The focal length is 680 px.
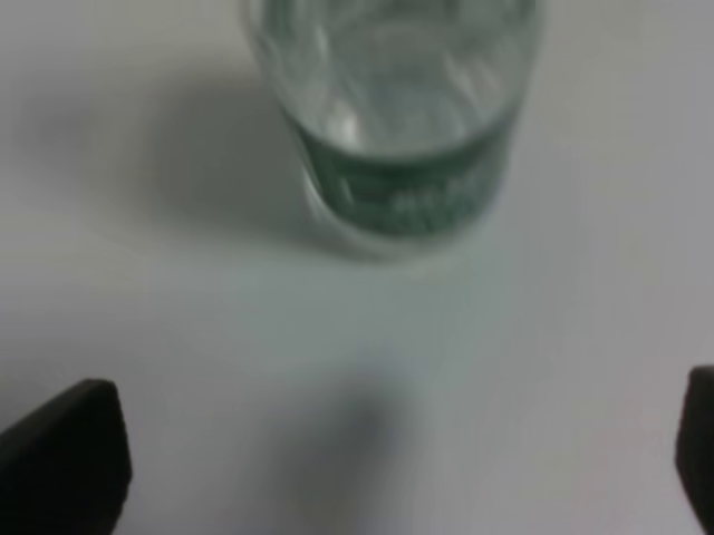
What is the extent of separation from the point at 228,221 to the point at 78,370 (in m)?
0.059

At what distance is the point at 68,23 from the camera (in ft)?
0.735

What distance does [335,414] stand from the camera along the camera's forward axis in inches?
7.32

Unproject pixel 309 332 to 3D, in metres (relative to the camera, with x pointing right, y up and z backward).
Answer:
(-0.013, -0.020, -0.193)

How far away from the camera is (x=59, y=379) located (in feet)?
0.631

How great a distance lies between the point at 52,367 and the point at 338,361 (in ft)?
0.265

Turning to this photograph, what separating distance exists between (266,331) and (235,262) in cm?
2.3

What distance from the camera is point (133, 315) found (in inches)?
7.74

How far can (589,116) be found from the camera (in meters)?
0.206

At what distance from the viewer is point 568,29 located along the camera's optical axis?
21.4 cm

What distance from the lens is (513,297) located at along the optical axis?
0.632ft

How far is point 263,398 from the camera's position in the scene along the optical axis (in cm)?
18.8

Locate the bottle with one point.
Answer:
(396, 123)

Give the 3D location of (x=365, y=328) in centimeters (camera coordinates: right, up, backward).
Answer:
(0.3, -1.8, -19.2)

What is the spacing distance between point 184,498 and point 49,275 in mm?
76
